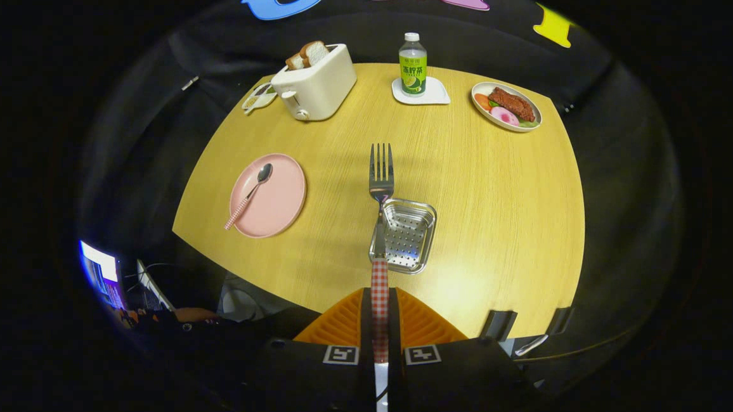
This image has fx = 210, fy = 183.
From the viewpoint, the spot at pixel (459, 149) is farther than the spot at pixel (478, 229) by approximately 0.06 metres.
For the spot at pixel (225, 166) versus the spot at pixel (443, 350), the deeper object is the spot at pixel (225, 166).
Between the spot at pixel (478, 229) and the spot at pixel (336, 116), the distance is 0.44 metres.
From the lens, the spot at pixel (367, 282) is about 0.33 metres away.
